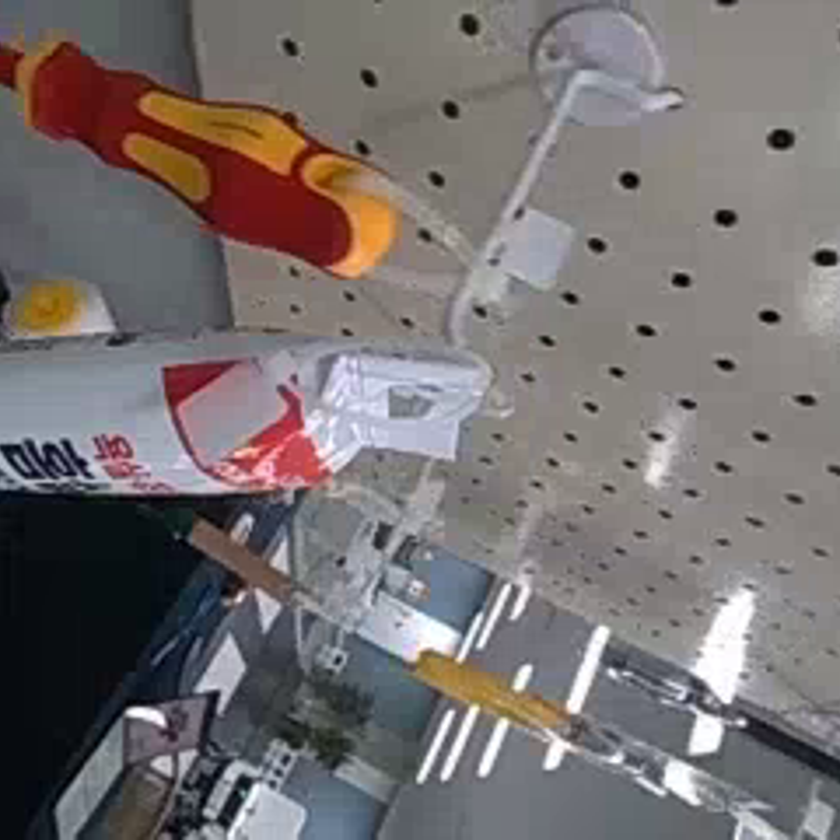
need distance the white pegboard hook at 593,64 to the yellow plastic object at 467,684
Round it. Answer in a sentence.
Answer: Between the white pegboard hook at 593,64 and the yellow plastic object at 467,684, the distance is 35 cm.
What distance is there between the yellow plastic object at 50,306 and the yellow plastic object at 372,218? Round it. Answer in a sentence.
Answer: In the real scene, the yellow plastic object at 50,306 and the yellow plastic object at 372,218 are separated by 20 cm, point to point.
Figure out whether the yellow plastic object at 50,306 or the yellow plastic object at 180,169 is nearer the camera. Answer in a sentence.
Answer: Checking the yellow plastic object at 180,169 against the yellow plastic object at 50,306, the one with less depth is the yellow plastic object at 180,169.
